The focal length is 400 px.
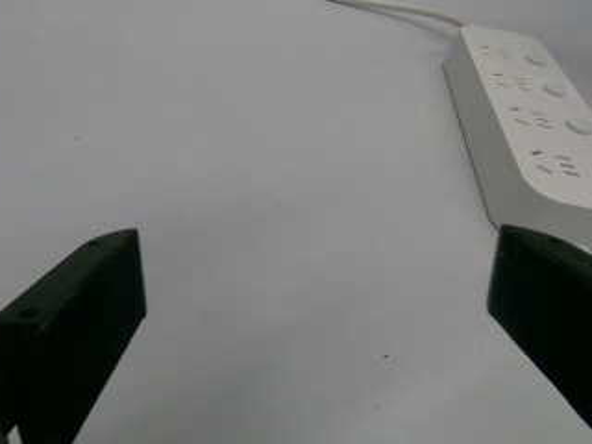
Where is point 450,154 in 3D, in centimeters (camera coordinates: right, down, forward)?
(9.5, -4.2, 25.4)

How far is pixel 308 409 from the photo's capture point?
0.139 meters

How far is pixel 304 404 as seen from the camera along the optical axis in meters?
0.140

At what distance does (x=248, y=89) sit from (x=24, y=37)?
16.7cm

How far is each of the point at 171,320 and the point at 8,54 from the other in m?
0.234

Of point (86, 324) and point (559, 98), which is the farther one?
point (559, 98)

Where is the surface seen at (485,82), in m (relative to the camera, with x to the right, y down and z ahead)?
(0.120, -0.089, 0.260)

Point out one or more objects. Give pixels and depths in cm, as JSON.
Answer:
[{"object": "strip", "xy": [554, 139], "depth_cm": 22.6}]

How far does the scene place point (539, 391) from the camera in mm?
158

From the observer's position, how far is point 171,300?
0.158 metres

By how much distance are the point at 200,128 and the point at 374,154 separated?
0.341 feet

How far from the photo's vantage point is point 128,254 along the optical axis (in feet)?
0.284

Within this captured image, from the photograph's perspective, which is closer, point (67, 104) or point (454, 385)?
point (454, 385)

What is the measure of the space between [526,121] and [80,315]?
0.248 metres

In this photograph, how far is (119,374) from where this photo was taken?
0.445 feet

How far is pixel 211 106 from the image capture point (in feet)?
0.821

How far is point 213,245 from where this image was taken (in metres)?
0.179

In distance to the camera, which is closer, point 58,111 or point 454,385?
point 454,385
